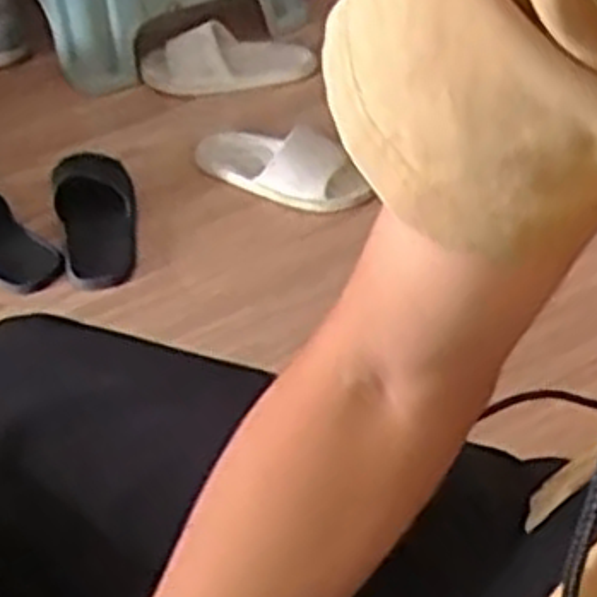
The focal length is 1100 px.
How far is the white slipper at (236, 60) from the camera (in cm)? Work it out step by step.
Edge pixels: (140, 73), (314, 51)
Actual span across the view ~ 26.6 cm
Span in pixels = sqrt((314 - 140)**2 + (73 - 51)**2) = 175 px
Depth = focal length * actual span / span in pixels = 1100 * 26.6 / 175 = 167.2 cm
